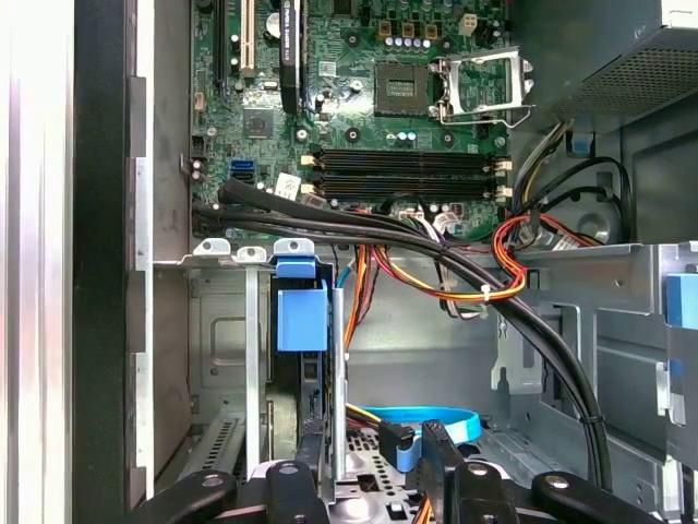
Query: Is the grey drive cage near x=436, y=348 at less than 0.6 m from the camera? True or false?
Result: true
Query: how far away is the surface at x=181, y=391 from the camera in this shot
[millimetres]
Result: approximately 290 mm
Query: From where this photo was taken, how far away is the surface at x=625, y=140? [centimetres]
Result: approximately 36.2 cm
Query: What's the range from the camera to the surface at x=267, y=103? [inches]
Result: approximately 12.7 in
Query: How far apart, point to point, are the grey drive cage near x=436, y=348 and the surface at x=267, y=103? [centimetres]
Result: approximately 23.3 cm
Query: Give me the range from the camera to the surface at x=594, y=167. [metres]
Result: approximately 0.361 m
